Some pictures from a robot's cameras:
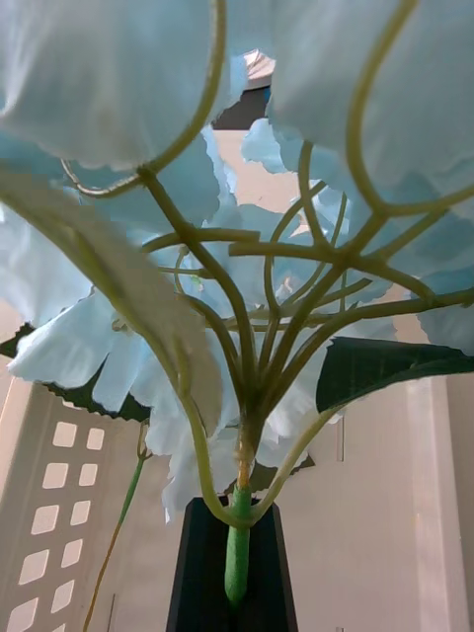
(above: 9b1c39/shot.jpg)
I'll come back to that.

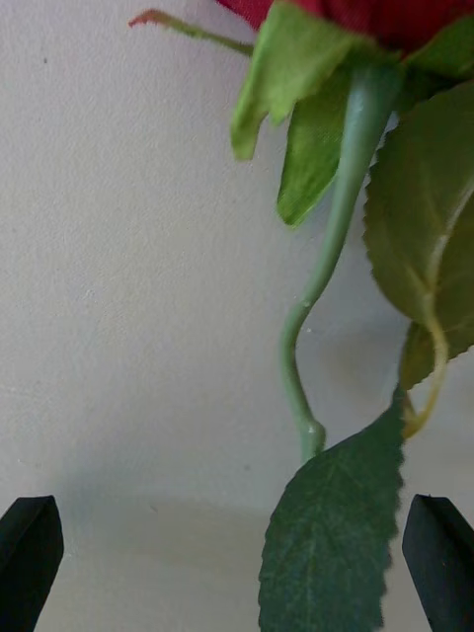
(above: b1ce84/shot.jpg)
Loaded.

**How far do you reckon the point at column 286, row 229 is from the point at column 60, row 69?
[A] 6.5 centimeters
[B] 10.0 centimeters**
[A]

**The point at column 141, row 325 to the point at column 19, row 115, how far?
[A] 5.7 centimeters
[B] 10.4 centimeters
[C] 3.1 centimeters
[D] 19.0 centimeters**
[A]

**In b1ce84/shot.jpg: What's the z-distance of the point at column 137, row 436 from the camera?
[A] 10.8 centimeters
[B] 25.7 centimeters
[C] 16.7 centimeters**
[A]

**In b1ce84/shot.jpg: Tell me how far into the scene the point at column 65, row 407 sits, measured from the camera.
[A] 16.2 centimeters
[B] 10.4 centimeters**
[B]

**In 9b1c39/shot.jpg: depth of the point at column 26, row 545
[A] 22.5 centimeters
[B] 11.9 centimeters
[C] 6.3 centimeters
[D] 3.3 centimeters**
[A]

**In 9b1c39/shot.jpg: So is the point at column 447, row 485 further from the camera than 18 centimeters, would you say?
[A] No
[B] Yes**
[B]

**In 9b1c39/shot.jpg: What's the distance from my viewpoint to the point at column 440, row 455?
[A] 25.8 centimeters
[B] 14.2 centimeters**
[A]

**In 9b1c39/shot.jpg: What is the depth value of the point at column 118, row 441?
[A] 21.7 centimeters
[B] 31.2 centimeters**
[B]

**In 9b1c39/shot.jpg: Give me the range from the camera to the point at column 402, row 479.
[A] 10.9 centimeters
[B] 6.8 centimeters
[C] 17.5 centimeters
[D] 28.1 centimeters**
[D]

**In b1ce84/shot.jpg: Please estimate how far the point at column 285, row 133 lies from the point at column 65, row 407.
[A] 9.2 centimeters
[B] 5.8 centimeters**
[A]

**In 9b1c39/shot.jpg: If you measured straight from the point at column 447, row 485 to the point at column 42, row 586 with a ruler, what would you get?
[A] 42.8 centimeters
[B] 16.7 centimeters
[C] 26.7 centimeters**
[C]

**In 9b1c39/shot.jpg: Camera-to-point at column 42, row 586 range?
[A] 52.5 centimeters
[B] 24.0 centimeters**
[B]

